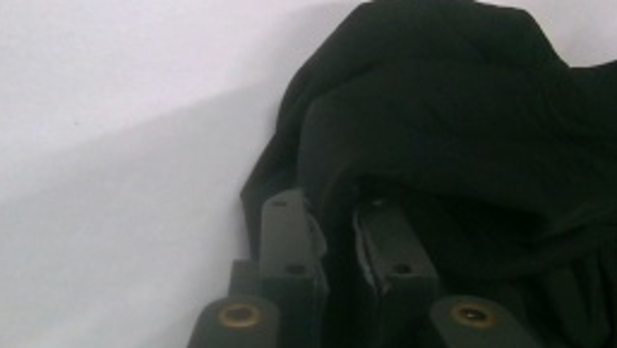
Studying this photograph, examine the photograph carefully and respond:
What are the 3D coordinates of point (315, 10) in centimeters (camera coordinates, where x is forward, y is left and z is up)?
(20.9, -0.2, 6.4)

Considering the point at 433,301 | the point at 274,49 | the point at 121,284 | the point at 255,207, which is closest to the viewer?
the point at 433,301

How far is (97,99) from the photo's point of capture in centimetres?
14.2

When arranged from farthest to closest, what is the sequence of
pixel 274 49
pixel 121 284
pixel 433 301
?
pixel 274 49 > pixel 121 284 > pixel 433 301

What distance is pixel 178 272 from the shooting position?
5.22 inches

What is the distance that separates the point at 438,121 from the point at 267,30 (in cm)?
7.0

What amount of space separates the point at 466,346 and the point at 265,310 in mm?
27

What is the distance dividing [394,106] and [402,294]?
0.292ft

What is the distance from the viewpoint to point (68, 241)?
0.121m

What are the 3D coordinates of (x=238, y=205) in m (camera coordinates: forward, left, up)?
(0.151, 0.020, -0.009)

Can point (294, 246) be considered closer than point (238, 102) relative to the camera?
Yes

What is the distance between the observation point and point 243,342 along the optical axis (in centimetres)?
6.5

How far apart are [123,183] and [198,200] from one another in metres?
0.021

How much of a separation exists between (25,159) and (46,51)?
0.111 feet

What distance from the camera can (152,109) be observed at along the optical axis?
0.150 metres

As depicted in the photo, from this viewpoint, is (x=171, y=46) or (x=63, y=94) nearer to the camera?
(x=63, y=94)

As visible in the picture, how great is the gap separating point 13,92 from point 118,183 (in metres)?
0.035

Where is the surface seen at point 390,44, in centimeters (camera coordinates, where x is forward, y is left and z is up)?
(17.2, -2.6, 4.1)

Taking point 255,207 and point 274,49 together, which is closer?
point 255,207

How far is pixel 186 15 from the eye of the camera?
172 millimetres

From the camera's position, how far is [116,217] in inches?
5.12

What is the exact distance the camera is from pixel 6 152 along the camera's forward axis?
123 millimetres

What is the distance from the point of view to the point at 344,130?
135mm
